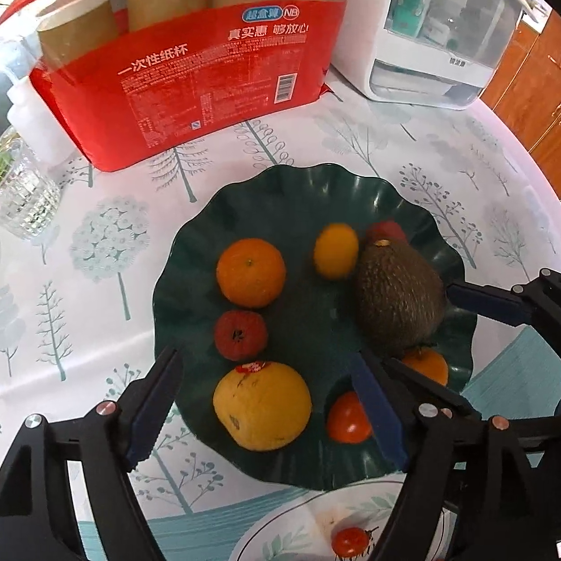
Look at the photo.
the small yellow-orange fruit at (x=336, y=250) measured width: 1.2 inches.
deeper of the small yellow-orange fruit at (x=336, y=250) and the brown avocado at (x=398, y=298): The small yellow-orange fruit.
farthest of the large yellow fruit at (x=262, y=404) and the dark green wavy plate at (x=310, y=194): The dark green wavy plate.
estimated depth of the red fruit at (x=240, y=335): 6.4 inches.
